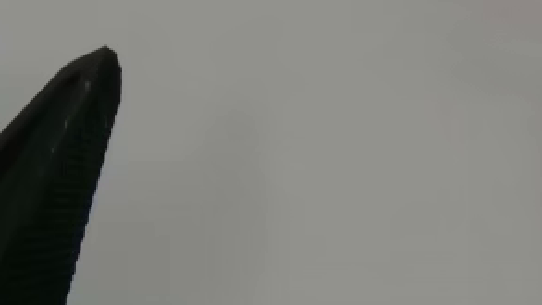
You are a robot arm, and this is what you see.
please estimate depth for the surface at (158, 152)
Use a full sentence.
Answer:
The depth at the surface at (158, 152) is 0.310 m.
Which is more close to camera, the surface at (128, 259) or the surface at (6, 200)? Use a full sentence.
Answer:
Of the two, the surface at (128, 259) and the surface at (6, 200), the one nearest the camera is the surface at (6, 200).
please estimate depth for the surface at (41, 12)
Use a full sentence.
Answer:
From where the picture was taken, the surface at (41, 12) is about 0.398 m away.
How far away from the viewer does the surface at (480, 121) sit? Use a full sentence.
Answer:
Along the camera's viewing axis, the surface at (480, 121) is 0.309 m out.
Which one is less deep in the scene, the surface at (211, 2) or the surface at (34, 244)? Use a full sentence.
Answer:
Between the surface at (211, 2) and the surface at (34, 244), the lens is nearest to the surface at (34, 244).
